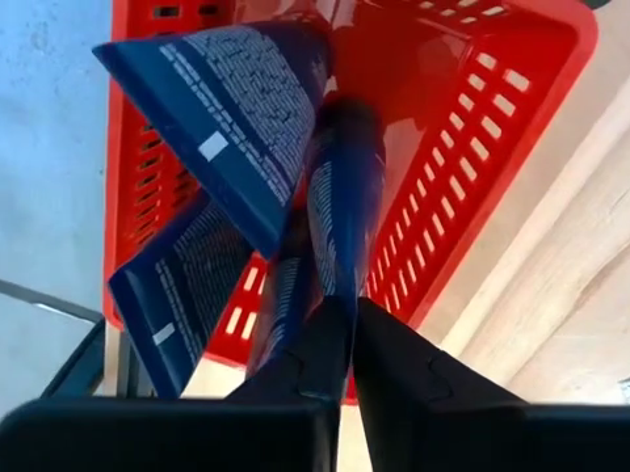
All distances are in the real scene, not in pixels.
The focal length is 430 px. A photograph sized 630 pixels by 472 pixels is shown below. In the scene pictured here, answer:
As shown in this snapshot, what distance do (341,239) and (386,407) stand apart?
4.4 centimetres

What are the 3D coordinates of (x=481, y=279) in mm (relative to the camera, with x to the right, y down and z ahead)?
(78, 21, 202)

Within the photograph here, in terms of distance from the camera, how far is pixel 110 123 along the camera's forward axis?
123 mm

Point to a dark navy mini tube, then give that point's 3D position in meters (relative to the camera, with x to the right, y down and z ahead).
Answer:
(335,197), at (0.005, -0.010, 0.113)

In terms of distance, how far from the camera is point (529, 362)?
0.736 ft

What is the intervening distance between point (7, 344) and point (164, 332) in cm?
193.7

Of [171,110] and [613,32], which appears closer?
[171,110]

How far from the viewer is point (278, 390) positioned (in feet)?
0.198

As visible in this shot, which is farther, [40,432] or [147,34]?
[147,34]

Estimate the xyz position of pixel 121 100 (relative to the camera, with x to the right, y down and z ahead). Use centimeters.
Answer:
(-5.4, -3.8, 11.8)

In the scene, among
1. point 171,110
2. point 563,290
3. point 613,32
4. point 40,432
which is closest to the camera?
point 40,432

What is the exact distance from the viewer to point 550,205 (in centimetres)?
17.8

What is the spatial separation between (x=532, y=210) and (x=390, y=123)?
0.234 ft

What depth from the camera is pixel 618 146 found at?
162mm

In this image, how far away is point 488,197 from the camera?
0.121 metres

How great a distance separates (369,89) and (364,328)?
108mm

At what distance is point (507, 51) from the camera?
0.127m

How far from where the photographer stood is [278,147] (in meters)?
0.096
